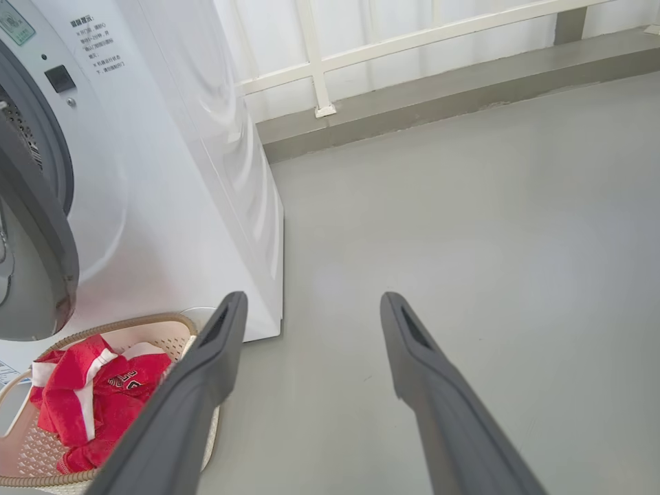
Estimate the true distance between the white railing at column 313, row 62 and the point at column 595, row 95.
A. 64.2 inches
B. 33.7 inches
B
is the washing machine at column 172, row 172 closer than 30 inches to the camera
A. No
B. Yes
B
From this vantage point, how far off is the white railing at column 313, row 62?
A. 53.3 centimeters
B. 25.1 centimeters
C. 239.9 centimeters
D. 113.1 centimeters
D
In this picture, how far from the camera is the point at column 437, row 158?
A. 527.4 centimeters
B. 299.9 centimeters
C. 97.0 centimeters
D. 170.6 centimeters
C
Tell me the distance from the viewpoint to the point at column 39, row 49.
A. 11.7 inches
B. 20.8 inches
A
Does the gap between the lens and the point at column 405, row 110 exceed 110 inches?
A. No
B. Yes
A
